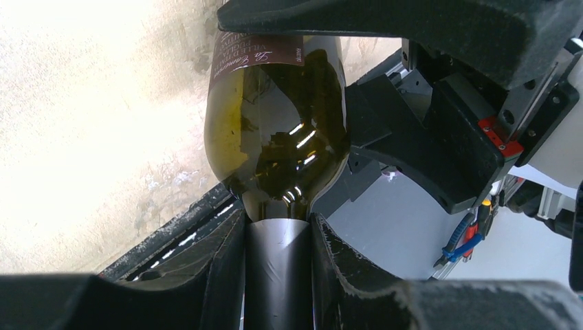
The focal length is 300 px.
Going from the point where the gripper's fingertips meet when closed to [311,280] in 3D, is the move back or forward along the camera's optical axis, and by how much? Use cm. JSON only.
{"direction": "back", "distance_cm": 2.9}

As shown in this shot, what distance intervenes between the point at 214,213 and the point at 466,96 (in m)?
0.25

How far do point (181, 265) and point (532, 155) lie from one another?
141 millimetres

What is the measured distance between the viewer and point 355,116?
0.612 ft

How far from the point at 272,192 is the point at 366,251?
40.5cm

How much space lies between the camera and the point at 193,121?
26.1cm

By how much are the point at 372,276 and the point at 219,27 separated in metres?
0.12

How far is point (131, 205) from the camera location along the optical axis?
0.25m

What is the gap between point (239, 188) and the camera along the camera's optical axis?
129 mm

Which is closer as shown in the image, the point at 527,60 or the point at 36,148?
the point at 527,60

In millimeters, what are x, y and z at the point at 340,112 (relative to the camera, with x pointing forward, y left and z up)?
(137, -21, 25)

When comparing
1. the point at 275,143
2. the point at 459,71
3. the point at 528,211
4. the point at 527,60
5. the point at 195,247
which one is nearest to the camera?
the point at 527,60

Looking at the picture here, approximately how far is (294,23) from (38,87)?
18.7 centimetres

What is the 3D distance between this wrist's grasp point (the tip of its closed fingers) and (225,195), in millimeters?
171

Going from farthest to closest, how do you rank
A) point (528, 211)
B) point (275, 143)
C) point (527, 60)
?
point (528, 211), point (275, 143), point (527, 60)

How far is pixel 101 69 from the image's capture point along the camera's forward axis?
0.687ft

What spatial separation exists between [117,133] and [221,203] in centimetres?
11.8

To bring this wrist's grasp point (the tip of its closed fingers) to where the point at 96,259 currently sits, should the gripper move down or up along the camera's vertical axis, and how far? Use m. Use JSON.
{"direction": "down", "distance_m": 0.055}

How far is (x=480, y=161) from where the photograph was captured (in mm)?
136

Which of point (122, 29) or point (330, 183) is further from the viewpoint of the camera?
point (122, 29)

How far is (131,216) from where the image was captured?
256mm

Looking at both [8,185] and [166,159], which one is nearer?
[8,185]

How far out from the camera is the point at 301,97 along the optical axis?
0.410ft

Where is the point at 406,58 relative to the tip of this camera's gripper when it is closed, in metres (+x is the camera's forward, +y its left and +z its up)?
(0.033, -0.076, 0.091)

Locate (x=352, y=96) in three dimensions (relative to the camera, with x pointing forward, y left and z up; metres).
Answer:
(0.195, -0.037, 0.046)

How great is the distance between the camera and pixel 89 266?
24.9cm

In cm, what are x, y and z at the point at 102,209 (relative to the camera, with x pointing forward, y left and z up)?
(24.0, 15.8, -3.5)
